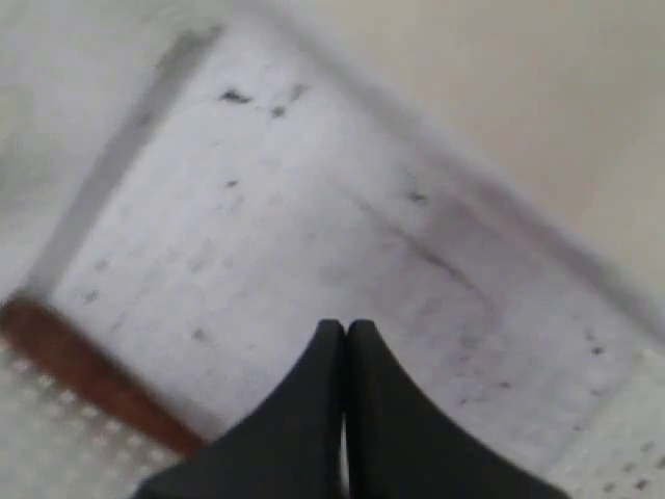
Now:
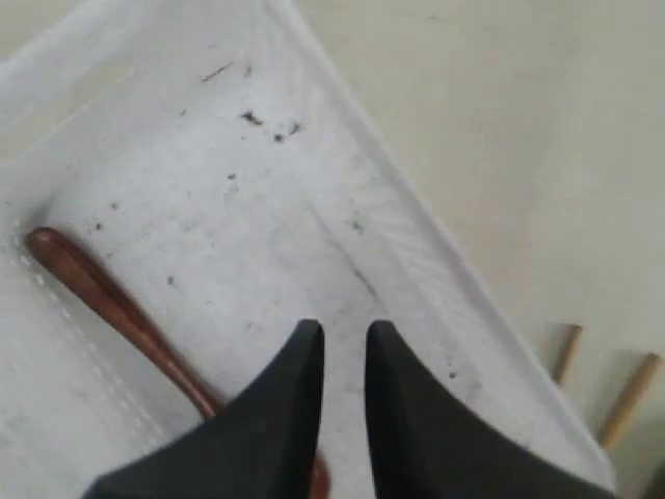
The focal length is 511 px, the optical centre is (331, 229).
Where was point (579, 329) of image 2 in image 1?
out of view
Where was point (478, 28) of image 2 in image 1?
out of view
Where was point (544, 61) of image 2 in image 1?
out of view
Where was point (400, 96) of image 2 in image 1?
[594, 92]
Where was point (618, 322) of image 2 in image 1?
out of view
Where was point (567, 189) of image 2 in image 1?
out of view
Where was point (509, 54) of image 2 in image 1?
out of view
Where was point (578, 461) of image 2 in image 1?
out of view
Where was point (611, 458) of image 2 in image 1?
out of view
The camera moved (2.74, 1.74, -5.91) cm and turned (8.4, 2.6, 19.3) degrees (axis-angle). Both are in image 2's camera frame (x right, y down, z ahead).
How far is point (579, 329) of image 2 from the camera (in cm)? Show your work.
In image 1: out of view, so can't triangulate
Estimated depth ~ 24.0 cm
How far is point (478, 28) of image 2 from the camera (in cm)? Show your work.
In image 1: out of view, so can't triangulate
Estimated depth ~ 22.1 cm
